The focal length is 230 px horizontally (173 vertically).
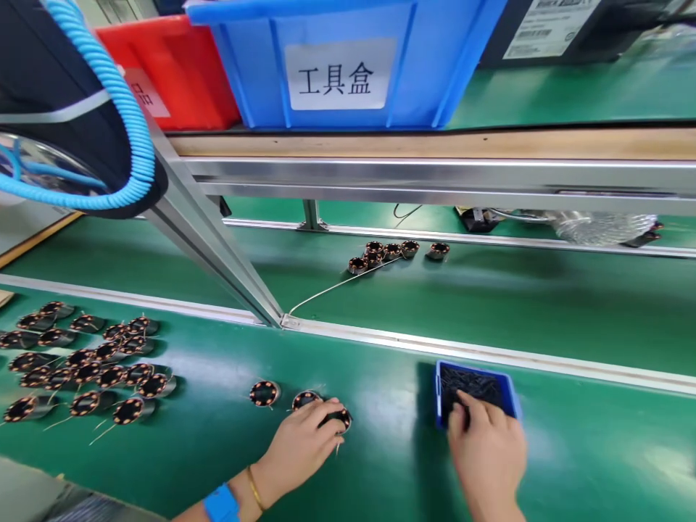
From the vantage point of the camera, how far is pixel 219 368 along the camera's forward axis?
46.2cm

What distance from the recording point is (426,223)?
86.0 centimetres

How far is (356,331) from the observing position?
1.786ft

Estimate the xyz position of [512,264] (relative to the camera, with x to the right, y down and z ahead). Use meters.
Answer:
(0.454, 0.015, 0.737)

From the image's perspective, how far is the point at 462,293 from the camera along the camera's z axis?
0.677 metres

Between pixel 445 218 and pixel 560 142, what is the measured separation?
753 millimetres

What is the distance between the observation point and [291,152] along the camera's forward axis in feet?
0.492

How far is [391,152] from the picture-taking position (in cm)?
14.7

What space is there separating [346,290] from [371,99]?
0.548 meters

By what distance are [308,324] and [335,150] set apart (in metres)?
0.503

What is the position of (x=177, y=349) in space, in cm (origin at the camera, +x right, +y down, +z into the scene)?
(-40.5, 28.2, 48.7)

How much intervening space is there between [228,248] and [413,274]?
55.8 cm

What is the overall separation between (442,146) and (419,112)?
2.8 cm

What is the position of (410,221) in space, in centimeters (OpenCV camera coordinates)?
(21.3, -18.6, 86.4)

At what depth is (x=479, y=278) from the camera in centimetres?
70.3

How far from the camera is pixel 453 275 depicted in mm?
703

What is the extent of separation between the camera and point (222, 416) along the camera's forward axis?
416mm
